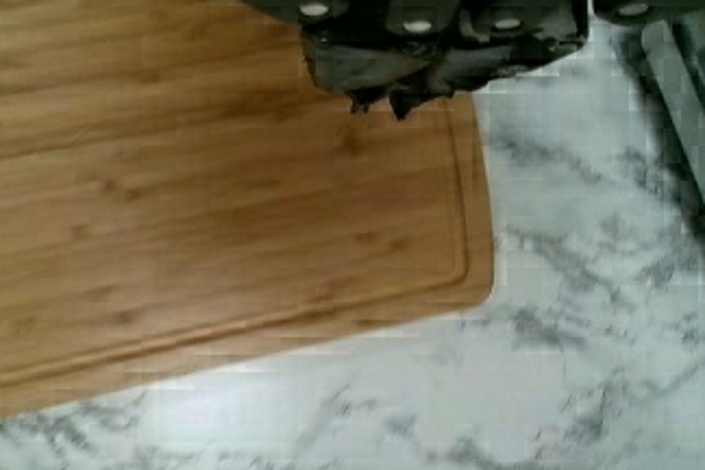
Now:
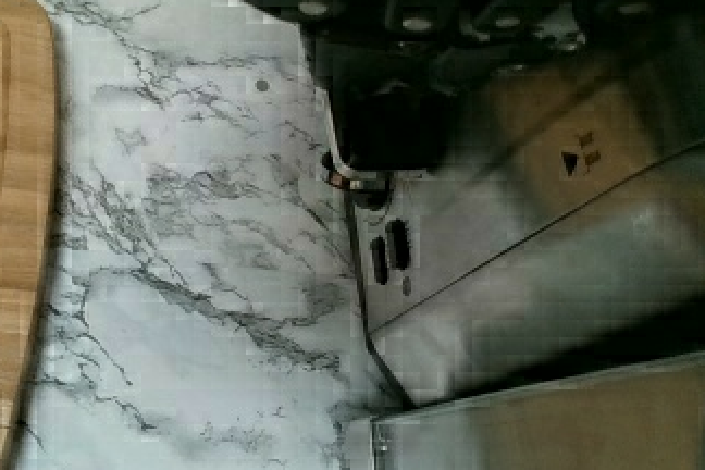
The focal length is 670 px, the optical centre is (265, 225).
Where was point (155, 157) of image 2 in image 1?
out of view
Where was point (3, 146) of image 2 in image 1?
out of view
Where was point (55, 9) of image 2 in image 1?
out of view
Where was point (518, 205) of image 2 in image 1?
out of view
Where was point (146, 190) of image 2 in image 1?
out of view
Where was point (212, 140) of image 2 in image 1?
out of view
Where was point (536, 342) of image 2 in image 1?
out of view
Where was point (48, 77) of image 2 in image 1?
out of view
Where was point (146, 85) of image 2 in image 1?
out of view
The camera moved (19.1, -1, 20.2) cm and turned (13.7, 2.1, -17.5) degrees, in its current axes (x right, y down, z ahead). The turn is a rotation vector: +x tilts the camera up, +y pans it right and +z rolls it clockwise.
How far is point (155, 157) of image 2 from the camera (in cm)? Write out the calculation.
In image 1: out of view, so can't triangulate
Estimated depth ≈ 27.4 cm
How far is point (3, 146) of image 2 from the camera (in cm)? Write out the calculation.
In image 1: out of view, so can't triangulate
Estimated depth ≈ 24.4 cm
